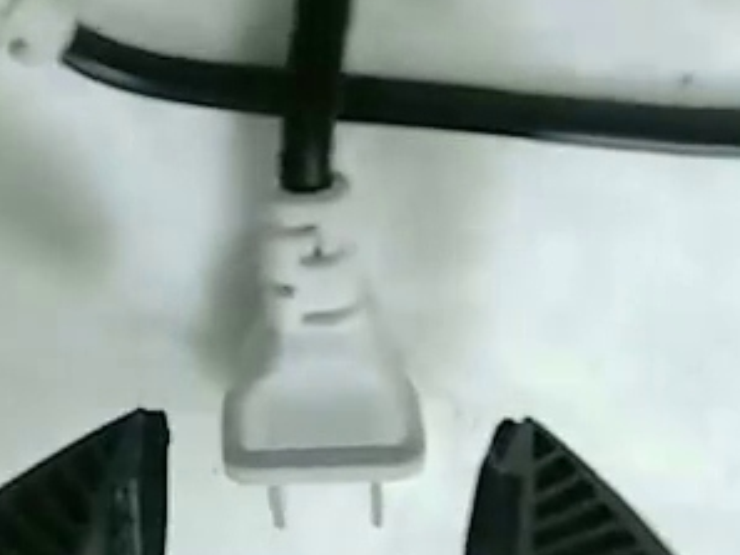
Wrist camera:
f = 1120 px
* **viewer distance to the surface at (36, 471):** 114 mm
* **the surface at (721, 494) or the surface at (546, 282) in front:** The surface at (546, 282)
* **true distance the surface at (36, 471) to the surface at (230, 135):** 41 mm
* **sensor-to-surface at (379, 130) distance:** 116 mm
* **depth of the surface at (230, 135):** 116 mm
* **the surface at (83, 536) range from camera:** 106 mm
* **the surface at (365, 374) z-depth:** 126 mm
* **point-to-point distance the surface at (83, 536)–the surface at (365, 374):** 37 mm
